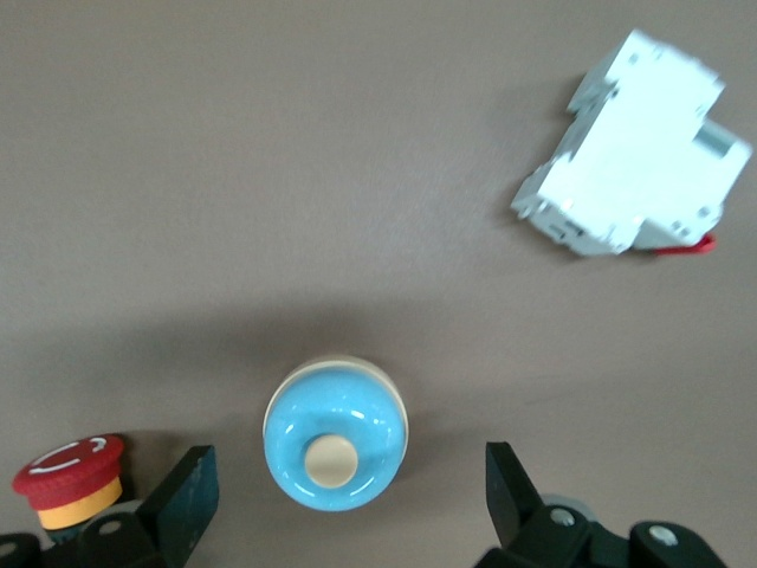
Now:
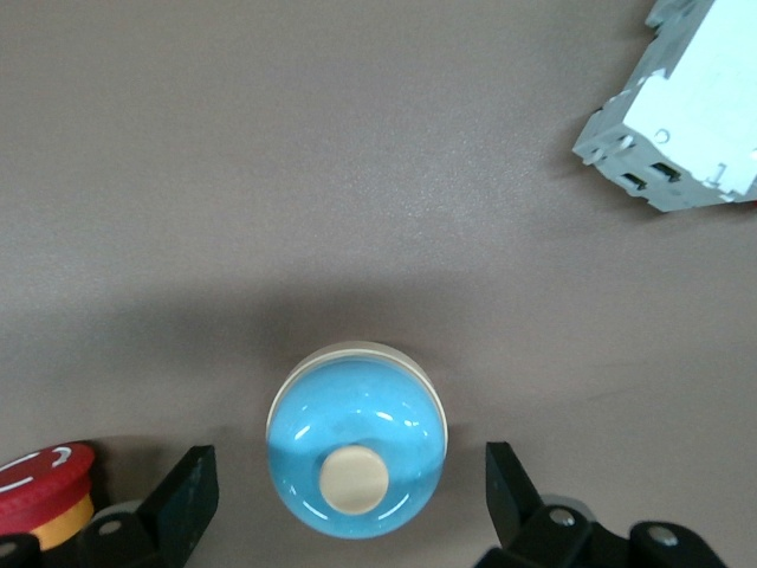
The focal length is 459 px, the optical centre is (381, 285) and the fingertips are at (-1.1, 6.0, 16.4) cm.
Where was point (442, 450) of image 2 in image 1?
[403, 441]
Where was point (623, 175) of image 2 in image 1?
[549, 227]
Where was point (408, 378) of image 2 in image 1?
[377, 385]
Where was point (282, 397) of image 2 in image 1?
[276, 398]
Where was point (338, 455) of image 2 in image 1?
[320, 443]
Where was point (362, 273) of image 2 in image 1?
[343, 301]
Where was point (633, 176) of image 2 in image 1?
[556, 228]
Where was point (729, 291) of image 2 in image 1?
[635, 319]
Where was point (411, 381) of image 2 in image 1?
[378, 387]
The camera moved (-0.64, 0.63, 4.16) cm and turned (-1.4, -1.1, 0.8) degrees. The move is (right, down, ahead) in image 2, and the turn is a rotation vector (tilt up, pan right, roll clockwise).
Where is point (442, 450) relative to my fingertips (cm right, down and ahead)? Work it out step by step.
In image 1: (403, 441)
Lens distortion: small
With the camera's turn undone = (403, 441) rotated by (1.4, 1.1, -0.8) degrees = (414, 428)
Shift in x = 414 - 442 = -28 px
Pixels from centre = 414 - 381 = 33 px
Depth = (focal length · move right - pixels from centre · move ahead) / shift = (459 · (-0.64) - 33 · 4.16) / (-28) = (-293.76 - 137.28) / (-28) = -431.04 / (-28) = 15.4 cm
Right of the camera = (x - centre x) · depth / focal length = (442 - 381) · 15.4 / 459 = 2.0 cm
Down from the camera = (y - centre y) · depth / focal length = (450 - 285) · 15.4 / 459 = 5.5 cm
Offset = (right, down, depth) - fingertips = (2.0, 5.5, 15.4) - (-1.1, 6.0, 16.4) = (3.1, -0.5, -1.0) cm
If I closed now, would that point be between the fingertips? maybe
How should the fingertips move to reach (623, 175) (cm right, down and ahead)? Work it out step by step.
In image 1: (549, 227)
Lens distortion: small
With the camera's turn undone = (549, 227) rotated by (1.4, 1.1, -0.8) degrees = (559, 213)
Shift in x = 559 - 623 = -64 px
Pixels from centre = 559 - 381 = 178 px
Depth = (focal length · move right - pixels from centre · move ahead) / shift = (459 · (-0.64) - 178 · 4.16) / (-64) = (-293.76 - 740.48) / (-64) = -1034.24 / (-64) = 16.2 cm
Right of the camera = (x - centre x) · depth / focal length = (623 - 381) · 16.2 / 459 = 8.5 cm
Down from the camera = (y - centre y) · depth / focal length = (175 - 285) · 16.2 / 459 = -3.9 cm
Offset = (right, down, depth) - fingertips = (8.5, -3.9, 16.2) - (-1.1, 6.0, 16.4) = (9.6, -9.9, -0.2) cm
If I closed now, would that point be between the fingertips? no
